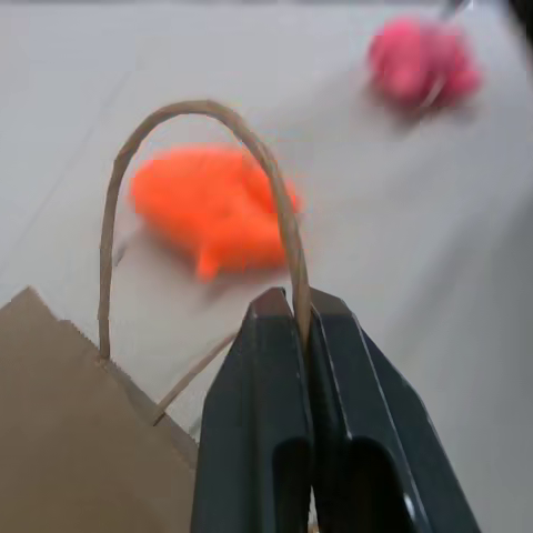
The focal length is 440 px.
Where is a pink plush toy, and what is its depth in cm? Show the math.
Pixel: (421, 60)
Edges: (371, 65), (471, 58)
Size in the image = sqrt((471 - 371)**2 + (65 - 58)**2) = 100 px
True size ~ 8.5 cm
Distance from the camera = focal length * true size / size in the image = 440 * 8.5 / 100 = 37.4 cm
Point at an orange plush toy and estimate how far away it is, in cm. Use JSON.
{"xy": [203, 194], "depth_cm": 26.4}
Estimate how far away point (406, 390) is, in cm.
6.5
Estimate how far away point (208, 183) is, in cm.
26.8
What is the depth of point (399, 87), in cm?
37.7
